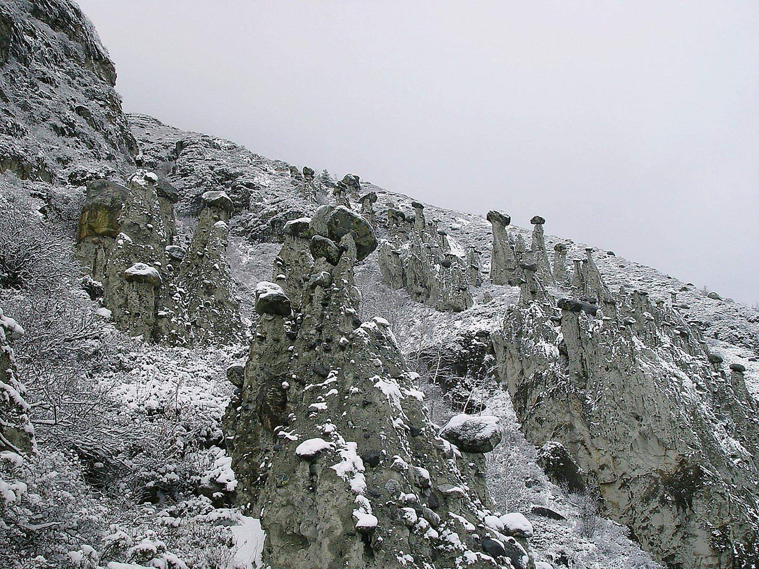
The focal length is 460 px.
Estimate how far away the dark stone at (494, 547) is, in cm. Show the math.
Opposite edges: (482, 540), (505, 555)
Physical span ≈ 35.8 cm
Span in pixels = sqrt((505 - 482)^2 + (555 - 540)^2) = 27 px
Depth = focal length * physical span / span in pixels = 460 * 35.8 / 27 = 609.9 cm
